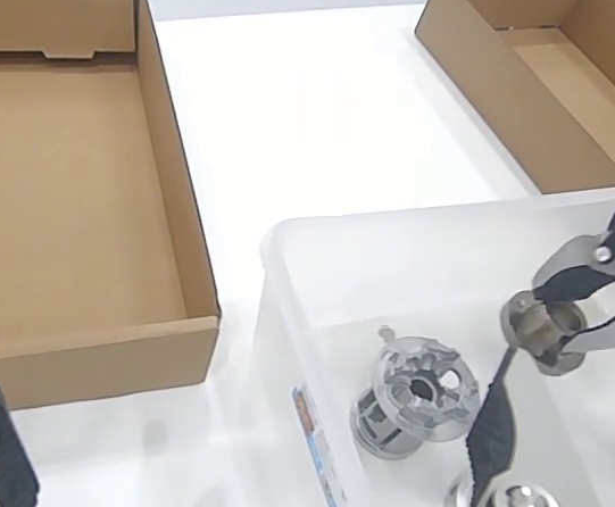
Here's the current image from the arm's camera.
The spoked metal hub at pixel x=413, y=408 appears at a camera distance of 27.9 cm.
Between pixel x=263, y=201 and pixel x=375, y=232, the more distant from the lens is pixel x=263, y=201.
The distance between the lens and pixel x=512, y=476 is 9.1 cm.
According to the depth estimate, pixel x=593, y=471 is 35.4 cm from the camera.
